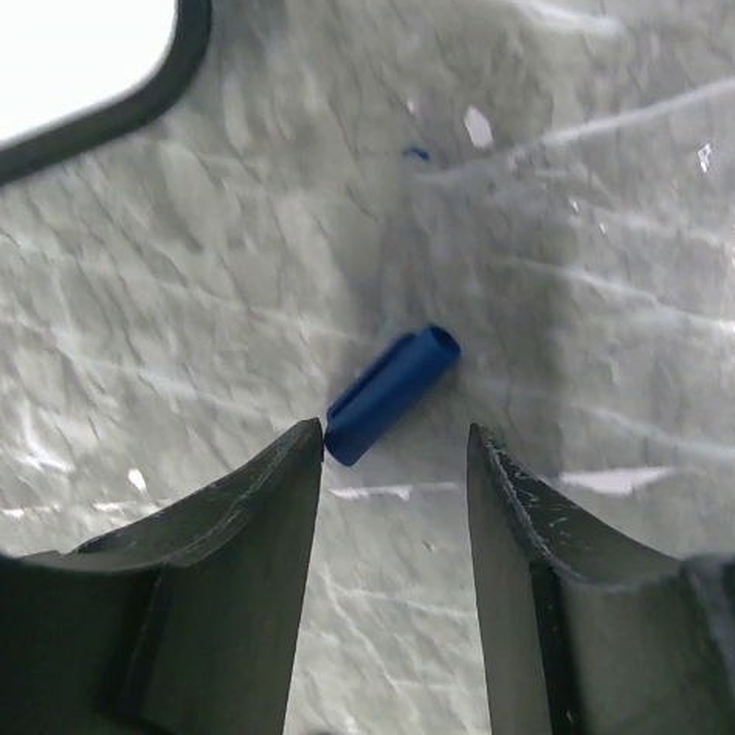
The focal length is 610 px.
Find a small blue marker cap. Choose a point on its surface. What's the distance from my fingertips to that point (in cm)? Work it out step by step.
Where the fingertips would meet: at (395, 439), depth ≈ 14.9 cm
Small blue marker cap: at (419, 355), depth ≈ 14.2 cm
Ahead = object depth − fingertip depth = 14.2 − 14.9 = -0.7 cm
Right of the fingertips ≈ 0.6 cm
Down from the fingertips ≈ -2.0 cm
Straight-line distance = √(ahead² + right² + down²) = √((-0.7)² + 0.6² + (-2.0)²) = 2.2 cm
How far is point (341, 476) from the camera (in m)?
0.167
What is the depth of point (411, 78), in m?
0.129
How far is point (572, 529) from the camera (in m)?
0.087
